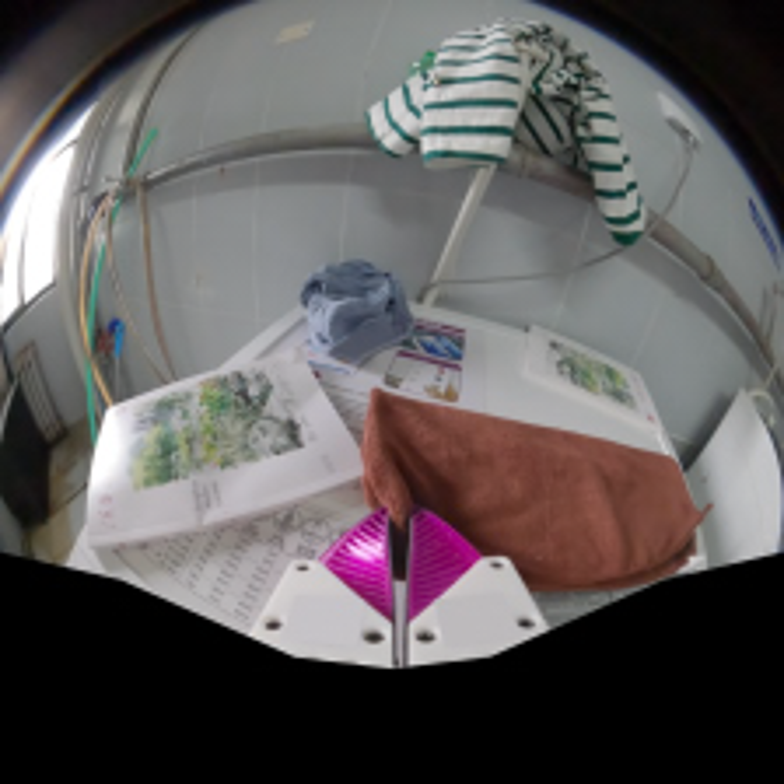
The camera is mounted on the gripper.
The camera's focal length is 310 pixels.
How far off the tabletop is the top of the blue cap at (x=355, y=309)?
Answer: About 5.6 centimeters
